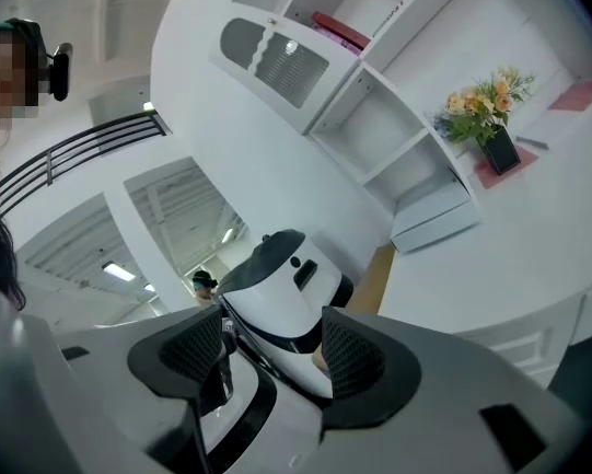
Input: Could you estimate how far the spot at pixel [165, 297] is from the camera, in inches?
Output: 38.8
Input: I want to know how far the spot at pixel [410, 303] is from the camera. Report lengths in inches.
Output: 12.8
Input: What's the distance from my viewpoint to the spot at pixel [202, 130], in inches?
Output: 47.3
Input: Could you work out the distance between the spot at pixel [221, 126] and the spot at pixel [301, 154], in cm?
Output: 76.2
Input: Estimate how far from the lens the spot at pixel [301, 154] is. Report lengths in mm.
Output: 849
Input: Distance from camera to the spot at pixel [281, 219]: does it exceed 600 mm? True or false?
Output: True.
